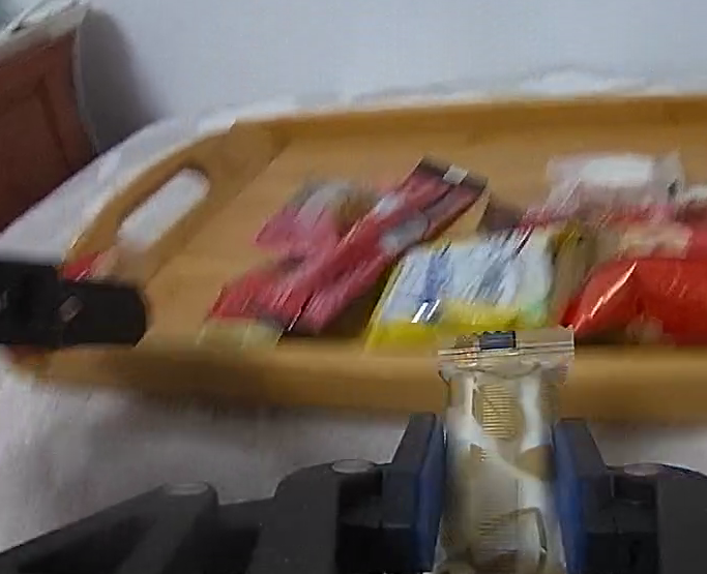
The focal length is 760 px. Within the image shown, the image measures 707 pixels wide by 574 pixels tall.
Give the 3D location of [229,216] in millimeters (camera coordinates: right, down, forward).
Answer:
(-69, -38, 423)

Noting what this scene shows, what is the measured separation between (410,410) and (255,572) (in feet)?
0.601

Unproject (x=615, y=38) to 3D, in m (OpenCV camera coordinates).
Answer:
(0.215, -0.209, 0.599)

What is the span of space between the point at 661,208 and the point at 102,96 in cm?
68.5

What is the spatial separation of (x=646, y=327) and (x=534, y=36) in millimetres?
458

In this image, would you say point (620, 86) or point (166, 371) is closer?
point (166, 371)

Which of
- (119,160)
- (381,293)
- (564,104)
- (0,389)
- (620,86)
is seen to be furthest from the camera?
(119,160)

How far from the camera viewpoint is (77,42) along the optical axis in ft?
2.585

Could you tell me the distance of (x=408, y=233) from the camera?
33.2 centimetres

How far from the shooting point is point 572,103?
1.379 feet

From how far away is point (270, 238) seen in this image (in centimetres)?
34.2

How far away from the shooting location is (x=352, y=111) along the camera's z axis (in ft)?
1.579

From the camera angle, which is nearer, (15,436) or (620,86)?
(15,436)

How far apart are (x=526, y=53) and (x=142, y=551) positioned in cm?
62.4

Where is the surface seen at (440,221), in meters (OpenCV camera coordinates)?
(0.039, -0.030, 0.351)

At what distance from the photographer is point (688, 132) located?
0.392 meters

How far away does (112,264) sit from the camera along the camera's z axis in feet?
1.205

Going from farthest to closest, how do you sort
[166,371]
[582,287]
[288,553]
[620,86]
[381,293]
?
1. [620,86]
2. [381,293]
3. [166,371]
4. [582,287]
5. [288,553]

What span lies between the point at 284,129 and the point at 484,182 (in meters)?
0.170

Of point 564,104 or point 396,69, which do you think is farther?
point 396,69

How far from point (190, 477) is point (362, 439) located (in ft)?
0.207

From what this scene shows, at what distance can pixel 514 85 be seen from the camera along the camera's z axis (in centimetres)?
60.8

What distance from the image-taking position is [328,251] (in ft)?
1.047
